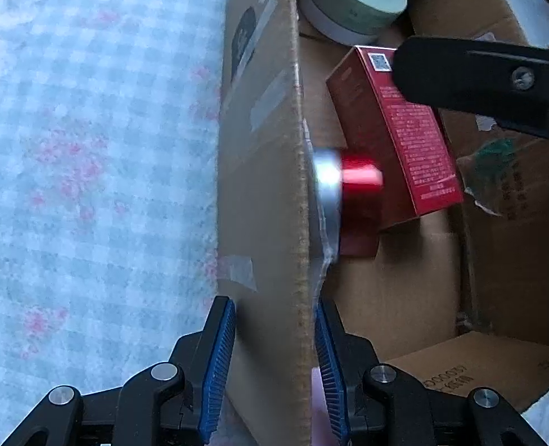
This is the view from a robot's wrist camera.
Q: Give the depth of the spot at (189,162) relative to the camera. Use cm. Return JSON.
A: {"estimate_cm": 17}
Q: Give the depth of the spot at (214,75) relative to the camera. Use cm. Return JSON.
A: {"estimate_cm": 19}
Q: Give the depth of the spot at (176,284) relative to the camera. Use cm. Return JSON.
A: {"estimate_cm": 16}
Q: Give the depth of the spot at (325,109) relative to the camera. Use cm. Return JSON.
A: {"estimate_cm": 21}
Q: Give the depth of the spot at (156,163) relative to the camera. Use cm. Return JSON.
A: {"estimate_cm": 17}
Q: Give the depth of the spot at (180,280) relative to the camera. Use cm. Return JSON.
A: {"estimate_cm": 16}
